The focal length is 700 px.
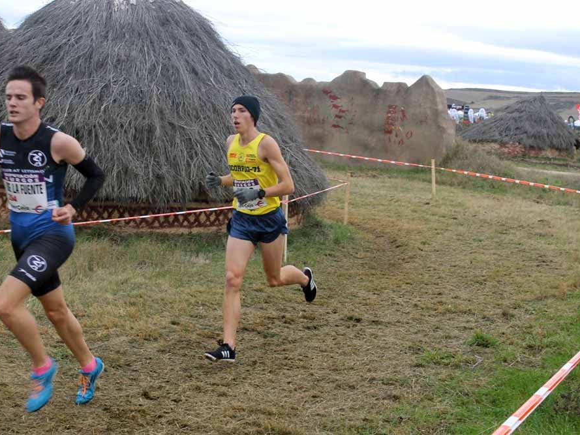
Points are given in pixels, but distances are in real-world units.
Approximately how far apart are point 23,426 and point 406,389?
234 cm

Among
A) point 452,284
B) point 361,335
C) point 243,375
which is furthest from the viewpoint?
point 452,284

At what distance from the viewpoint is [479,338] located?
5.63 meters

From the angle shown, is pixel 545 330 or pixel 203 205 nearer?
pixel 545 330

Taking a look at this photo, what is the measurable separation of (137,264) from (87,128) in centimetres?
210

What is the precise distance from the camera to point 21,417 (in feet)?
12.8

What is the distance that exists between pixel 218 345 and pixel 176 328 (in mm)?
555

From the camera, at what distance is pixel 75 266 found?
23.9 feet

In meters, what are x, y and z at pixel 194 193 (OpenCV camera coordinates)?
(-1.23, -0.31, 8.99)

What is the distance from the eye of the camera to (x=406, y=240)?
1002 cm

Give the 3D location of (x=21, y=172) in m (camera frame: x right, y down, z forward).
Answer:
(-1.47, -0.25, 3.83)

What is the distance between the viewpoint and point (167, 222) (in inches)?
354

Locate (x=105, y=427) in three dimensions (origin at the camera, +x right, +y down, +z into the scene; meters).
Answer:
(-1.01, 1.15, 3.83)

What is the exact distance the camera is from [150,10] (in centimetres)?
1003

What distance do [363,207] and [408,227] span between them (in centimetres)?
220

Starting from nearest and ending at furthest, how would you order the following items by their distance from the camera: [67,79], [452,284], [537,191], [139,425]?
[139,425] < [452,284] < [67,79] < [537,191]

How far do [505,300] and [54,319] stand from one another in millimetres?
4631

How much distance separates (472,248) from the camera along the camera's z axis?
9.57 meters

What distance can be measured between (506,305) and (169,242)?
4095mm

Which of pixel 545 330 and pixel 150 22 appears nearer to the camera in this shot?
pixel 545 330

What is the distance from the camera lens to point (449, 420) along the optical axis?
4.08 metres

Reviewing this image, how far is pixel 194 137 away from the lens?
9.02m

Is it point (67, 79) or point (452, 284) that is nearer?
point (452, 284)
